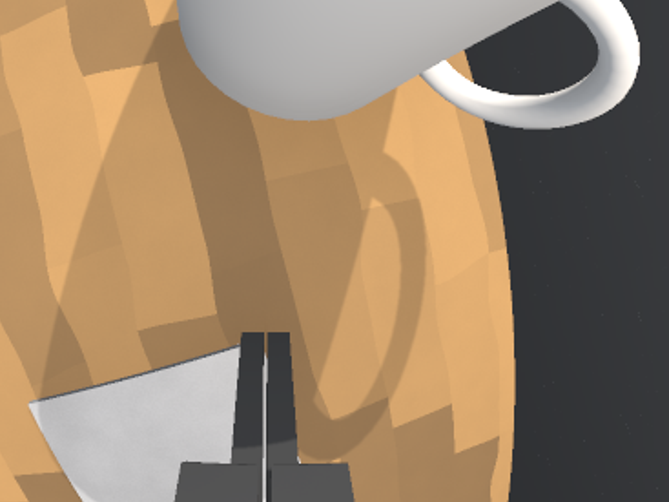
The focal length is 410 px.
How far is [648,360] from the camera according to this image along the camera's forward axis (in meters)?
0.421

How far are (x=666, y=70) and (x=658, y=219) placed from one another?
0.168m

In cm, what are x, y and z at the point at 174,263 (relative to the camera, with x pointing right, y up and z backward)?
(-5.4, -0.4, -12.9)

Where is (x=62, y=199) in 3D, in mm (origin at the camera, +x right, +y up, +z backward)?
(-91, 18, -115)

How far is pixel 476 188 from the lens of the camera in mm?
162

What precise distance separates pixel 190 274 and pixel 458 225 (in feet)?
0.345

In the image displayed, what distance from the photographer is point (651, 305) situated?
0.408 meters

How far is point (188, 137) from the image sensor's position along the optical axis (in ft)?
0.413

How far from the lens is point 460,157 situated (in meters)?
0.158

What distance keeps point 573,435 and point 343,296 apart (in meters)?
0.673

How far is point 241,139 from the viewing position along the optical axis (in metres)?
0.131

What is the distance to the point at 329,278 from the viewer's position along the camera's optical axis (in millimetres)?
146

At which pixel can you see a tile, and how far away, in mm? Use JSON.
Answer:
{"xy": [144, 444], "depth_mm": 130}

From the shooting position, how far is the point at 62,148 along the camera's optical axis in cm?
11.3

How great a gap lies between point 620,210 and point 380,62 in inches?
19.84
